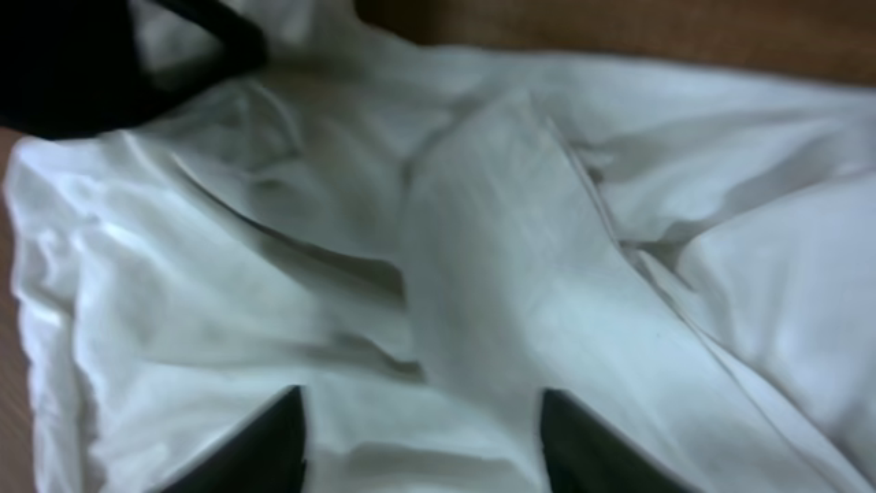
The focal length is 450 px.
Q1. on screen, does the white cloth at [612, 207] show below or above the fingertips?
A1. above

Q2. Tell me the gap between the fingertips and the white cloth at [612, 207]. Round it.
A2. 0.10 metres

